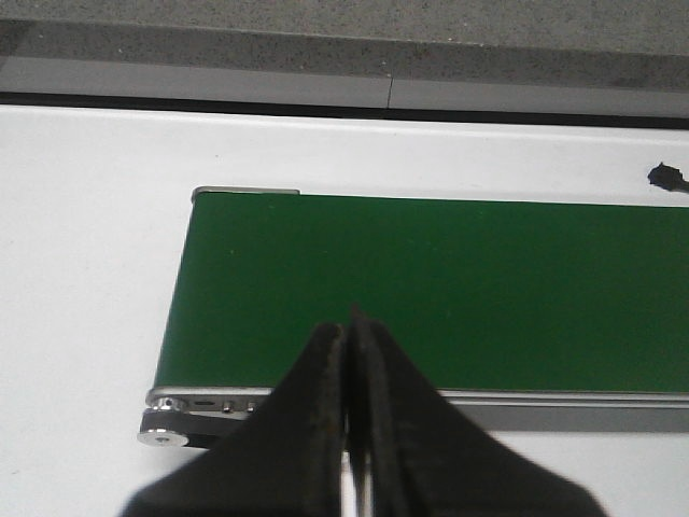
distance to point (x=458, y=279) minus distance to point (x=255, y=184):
-13.0 cm.
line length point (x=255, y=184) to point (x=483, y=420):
27.9 cm.
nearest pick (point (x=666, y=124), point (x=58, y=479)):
Point (x=58, y=479).
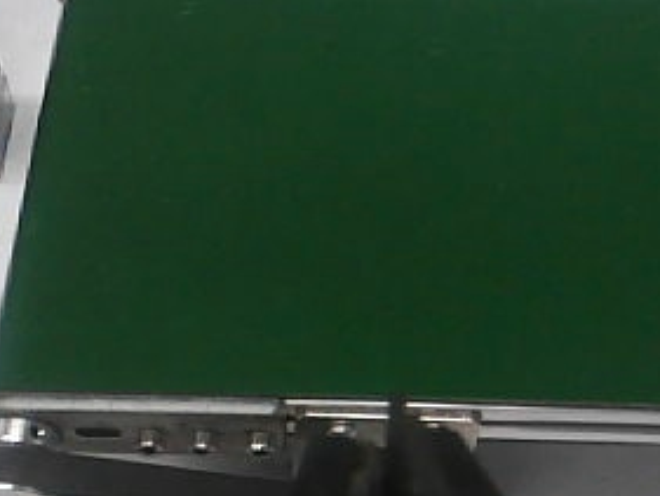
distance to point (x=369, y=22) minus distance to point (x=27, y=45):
-8.3 cm.
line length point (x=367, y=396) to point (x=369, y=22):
13.2 cm.
